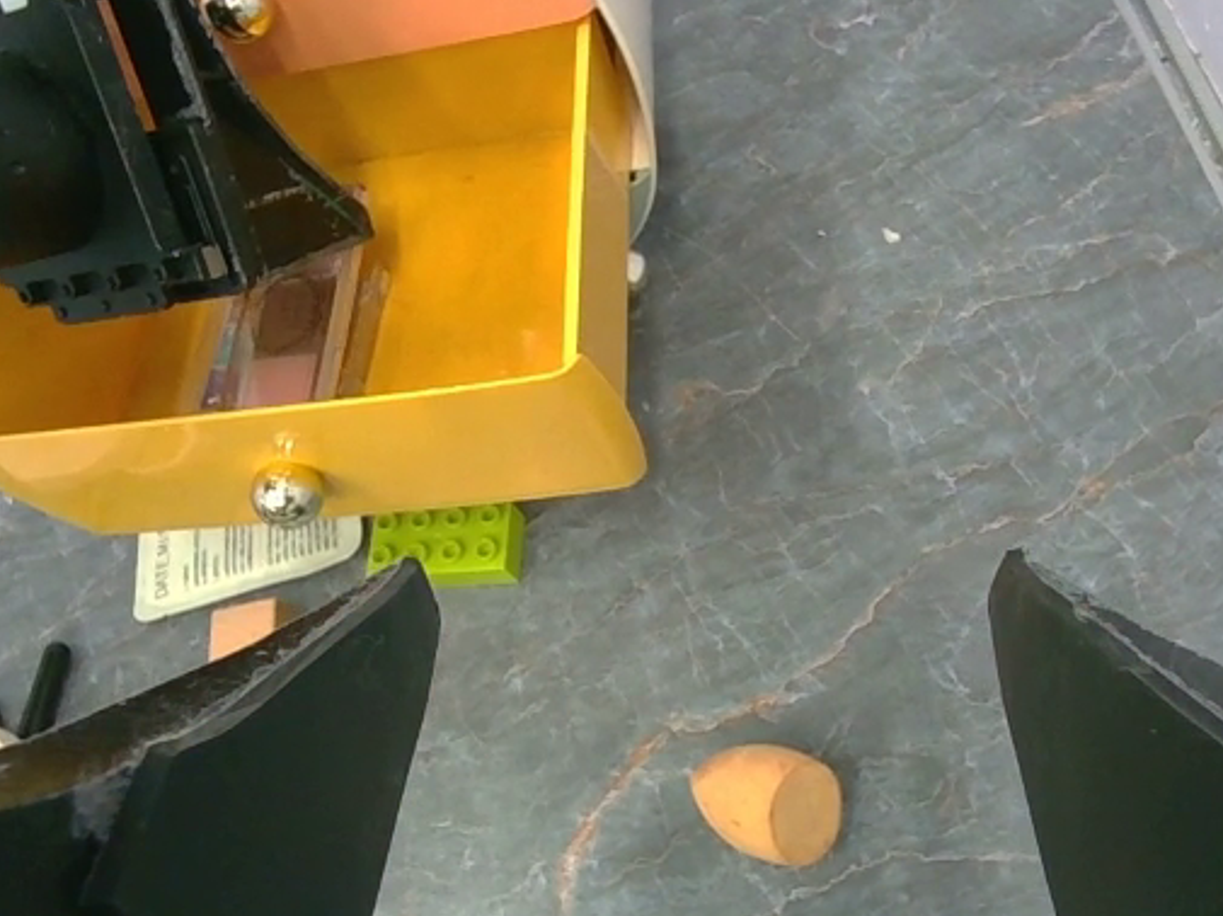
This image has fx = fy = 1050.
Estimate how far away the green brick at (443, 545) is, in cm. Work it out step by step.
Physical size ~ 6.9 cm
Edge pixels: (369, 545), (524, 545)
Size in pixels = 524 - 369 = 155 px
Distance = focal length * physical size / size in pixels = 1050 * 6.9 / 155 = 46.7 cm
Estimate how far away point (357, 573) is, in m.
0.474
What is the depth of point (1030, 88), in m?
0.530
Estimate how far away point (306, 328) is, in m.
0.395
